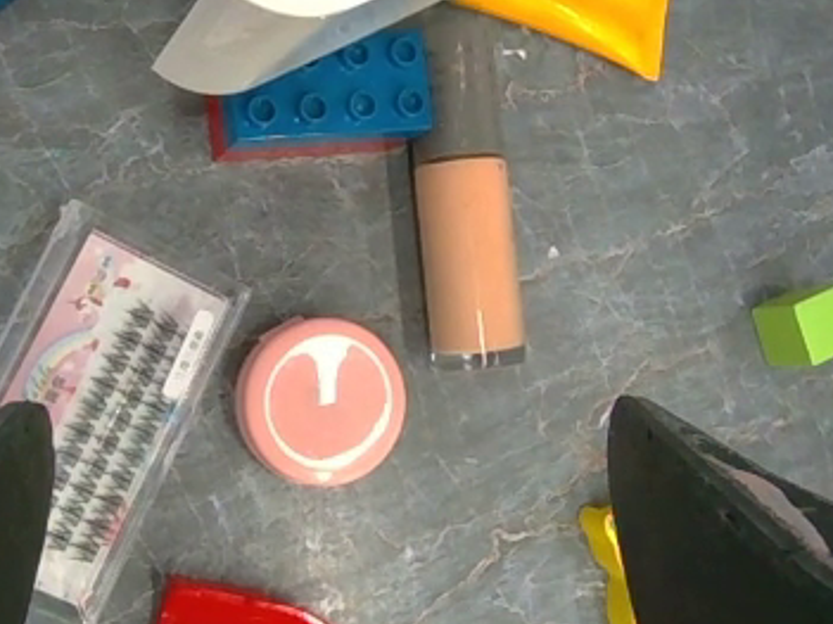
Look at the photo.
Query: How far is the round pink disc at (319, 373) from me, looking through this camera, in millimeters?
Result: Around 331 mm.
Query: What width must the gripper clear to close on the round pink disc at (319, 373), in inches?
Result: About 2.2 in, judging by the image.
